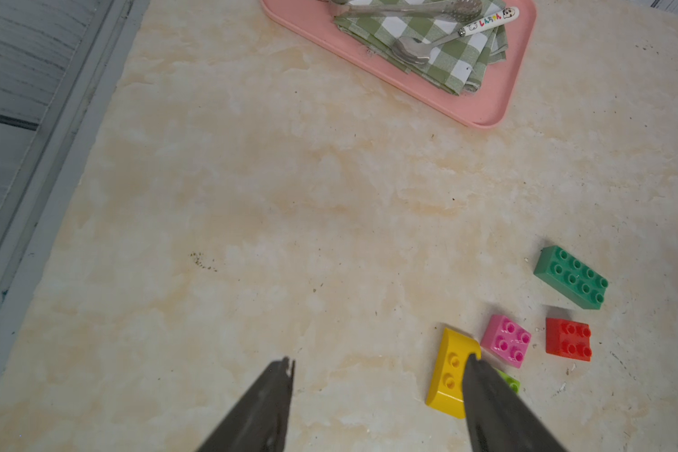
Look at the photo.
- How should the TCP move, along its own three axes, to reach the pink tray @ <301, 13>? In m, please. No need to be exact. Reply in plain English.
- 0.08 metres to the left, 0.11 metres up and 0.32 metres forward from the fingertips.
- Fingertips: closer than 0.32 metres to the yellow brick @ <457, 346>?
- yes
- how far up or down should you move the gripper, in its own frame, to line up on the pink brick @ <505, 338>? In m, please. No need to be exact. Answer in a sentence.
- For the arm to point straight at the pink brick @ <505, 338>, its up/down shift in the tool frame is 0.14 metres down.
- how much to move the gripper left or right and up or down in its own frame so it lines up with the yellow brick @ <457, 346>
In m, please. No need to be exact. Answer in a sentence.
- The sideways and vertical offset from the gripper's axis to the yellow brick @ <457, 346> is 0.08 metres to the right and 0.14 metres down.
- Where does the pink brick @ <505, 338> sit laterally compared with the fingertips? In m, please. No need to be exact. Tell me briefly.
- Just about 0.12 metres to the right.
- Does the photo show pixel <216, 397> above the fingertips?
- No.
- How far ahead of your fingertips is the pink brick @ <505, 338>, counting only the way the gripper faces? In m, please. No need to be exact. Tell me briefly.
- About 0.13 metres, forward only.
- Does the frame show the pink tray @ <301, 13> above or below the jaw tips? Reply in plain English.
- The pink tray @ <301, 13> appears above the jaw tips in the frame.
